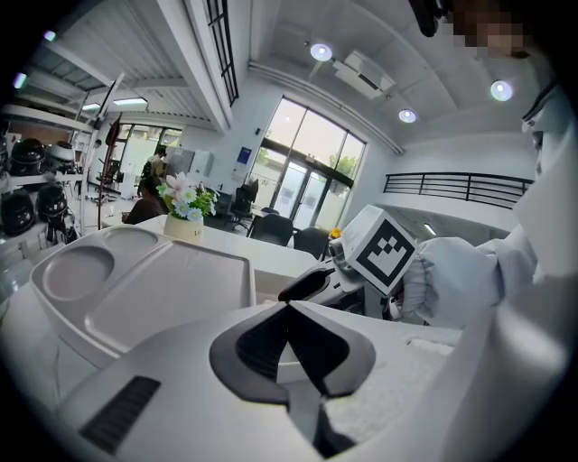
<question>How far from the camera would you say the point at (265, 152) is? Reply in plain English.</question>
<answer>In camera coordinates, the point at (265, 152) has a depth of 3.77 metres.</answer>
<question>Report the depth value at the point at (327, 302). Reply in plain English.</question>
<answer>The estimated depth of the point at (327, 302) from the camera is 0.14 metres.</answer>
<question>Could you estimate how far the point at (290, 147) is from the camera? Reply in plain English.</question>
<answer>The distance between the lens and the point at (290, 147) is 3.89 metres.</answer>
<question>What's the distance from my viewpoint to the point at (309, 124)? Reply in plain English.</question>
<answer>In camera coordinates, the point at (309, 124) has a depth of 3.81 metres.</answer>
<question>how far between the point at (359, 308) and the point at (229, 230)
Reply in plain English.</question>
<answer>Between the point at (359, 308) and the point at (229, 230), the distance is 3.30 metres.</answer>
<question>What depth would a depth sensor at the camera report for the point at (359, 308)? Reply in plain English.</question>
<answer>Along the camera's viewing axis, the point at (359, 308) is 0.14 metres out.</answer>
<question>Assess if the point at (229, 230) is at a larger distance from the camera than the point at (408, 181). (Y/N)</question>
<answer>N</answer>
